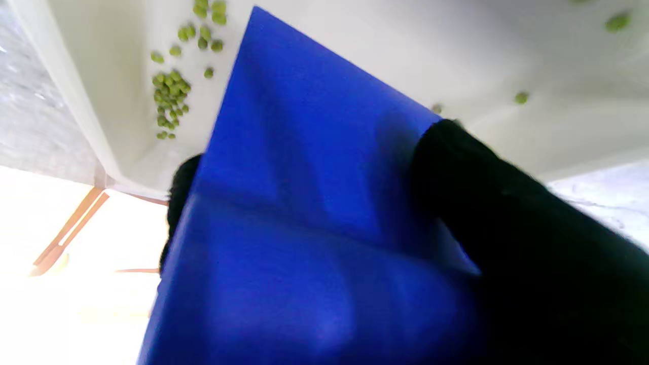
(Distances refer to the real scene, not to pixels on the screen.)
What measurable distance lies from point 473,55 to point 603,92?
6.4 centimetres

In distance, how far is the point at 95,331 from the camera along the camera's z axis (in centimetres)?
35.5

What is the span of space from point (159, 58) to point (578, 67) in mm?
206

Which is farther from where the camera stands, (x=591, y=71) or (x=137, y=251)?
(x=137, y=251)

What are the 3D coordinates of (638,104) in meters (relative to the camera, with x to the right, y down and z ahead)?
(0.141, -0.035, 0.119)

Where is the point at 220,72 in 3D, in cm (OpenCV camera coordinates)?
(-5.5, -6.3, 15.5)

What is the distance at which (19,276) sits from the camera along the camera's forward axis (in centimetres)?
34.5

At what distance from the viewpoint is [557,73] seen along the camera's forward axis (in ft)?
0.422

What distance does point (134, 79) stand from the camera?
0.156 m

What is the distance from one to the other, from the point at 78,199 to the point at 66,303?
0.147m

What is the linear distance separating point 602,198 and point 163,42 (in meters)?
0.378

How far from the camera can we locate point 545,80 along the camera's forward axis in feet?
0.438

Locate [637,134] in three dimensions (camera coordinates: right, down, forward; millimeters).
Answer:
(140, -22, 118)

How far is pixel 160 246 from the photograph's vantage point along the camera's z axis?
43.9 centimetres

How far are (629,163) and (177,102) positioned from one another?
24.6cm

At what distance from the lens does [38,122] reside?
243 millimetres

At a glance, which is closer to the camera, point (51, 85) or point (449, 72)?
point (449, 72)

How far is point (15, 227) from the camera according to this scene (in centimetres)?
36.0

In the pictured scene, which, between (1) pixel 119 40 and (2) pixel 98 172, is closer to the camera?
(1) pixel 119 40

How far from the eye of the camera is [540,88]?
0.138 m

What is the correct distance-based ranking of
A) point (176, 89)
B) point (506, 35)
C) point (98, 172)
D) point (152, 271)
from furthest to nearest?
point (152, 271) → point (98, 172) → point (176, 89) → point (506, 35)

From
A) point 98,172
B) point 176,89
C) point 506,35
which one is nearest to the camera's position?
point 506,35

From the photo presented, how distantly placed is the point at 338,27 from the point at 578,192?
0.274 metres
